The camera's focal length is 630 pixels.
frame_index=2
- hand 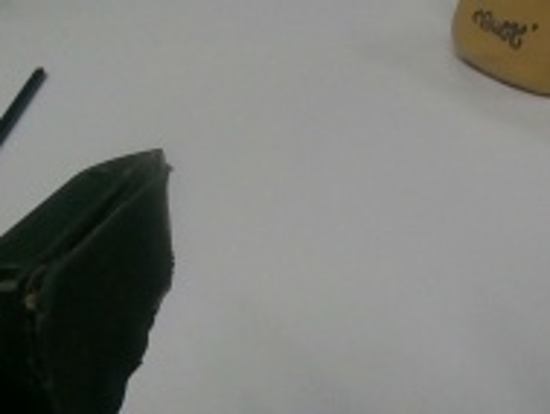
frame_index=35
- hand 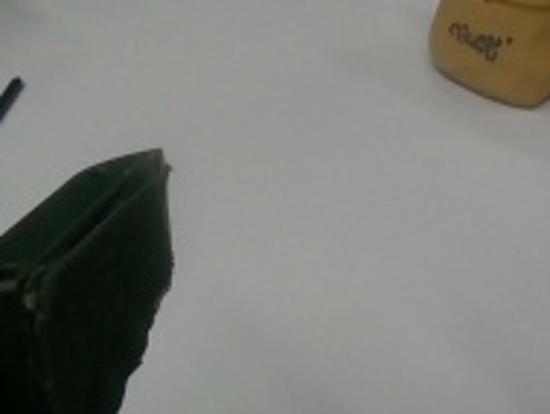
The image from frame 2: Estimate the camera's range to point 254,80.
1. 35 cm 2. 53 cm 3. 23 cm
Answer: 1. 35 cm
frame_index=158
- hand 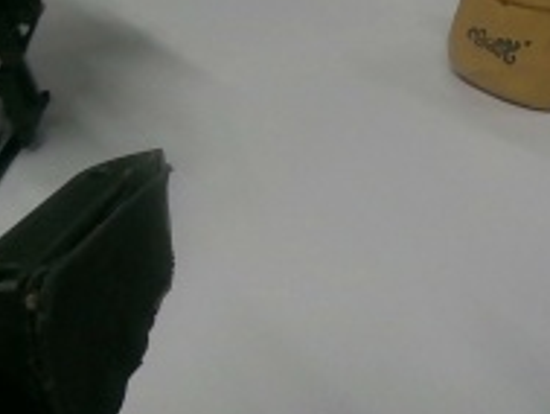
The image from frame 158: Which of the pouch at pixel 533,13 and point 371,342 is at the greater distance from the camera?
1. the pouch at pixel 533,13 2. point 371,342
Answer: 1. the pouch at pixel 533,13
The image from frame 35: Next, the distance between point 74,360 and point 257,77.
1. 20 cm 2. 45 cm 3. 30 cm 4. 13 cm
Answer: 3. 30 cm
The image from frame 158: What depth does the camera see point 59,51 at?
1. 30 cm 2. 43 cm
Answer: 2. 43 cm
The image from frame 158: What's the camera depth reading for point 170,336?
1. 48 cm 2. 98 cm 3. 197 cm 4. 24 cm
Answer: 4. 24 cm
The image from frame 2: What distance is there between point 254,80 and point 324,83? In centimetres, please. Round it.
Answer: 4 cm.
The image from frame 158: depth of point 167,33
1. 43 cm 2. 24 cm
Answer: 1. 43 cm
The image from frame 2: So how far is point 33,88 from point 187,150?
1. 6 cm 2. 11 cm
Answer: 2. 11 cm
